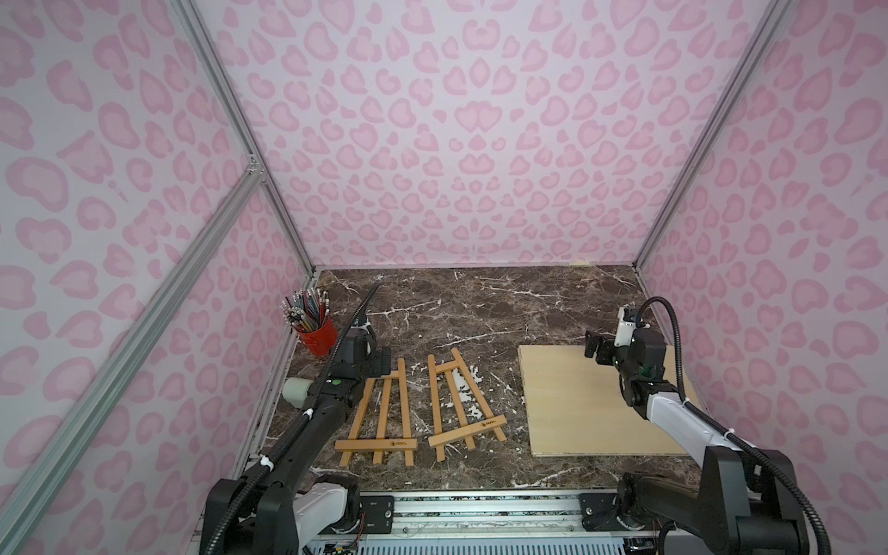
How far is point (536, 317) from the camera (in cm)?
109.5
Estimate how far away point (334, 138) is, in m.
0.926
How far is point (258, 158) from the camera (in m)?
0.930
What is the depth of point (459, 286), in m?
1.176
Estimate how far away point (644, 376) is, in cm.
68.7
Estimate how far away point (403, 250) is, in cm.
122.3
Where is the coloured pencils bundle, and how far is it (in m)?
(307, 310), 0.971 m
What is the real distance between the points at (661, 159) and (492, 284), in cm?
60.7
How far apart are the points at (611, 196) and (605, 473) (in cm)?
77.7
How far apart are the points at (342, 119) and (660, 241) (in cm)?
104.5
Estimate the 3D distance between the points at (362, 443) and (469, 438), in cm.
27.0
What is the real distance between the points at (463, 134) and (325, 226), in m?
0.541
